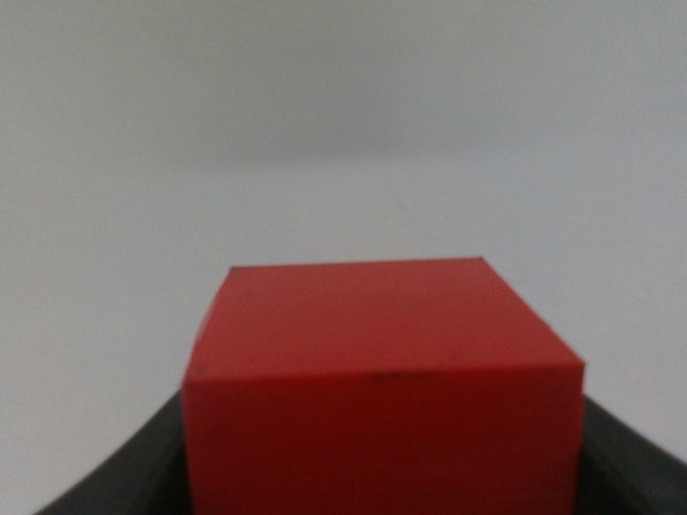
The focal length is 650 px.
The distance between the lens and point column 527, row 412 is 88mm.
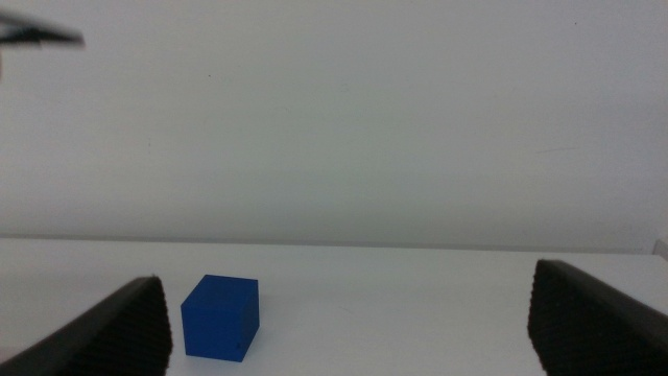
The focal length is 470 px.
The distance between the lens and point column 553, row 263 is 111mm.
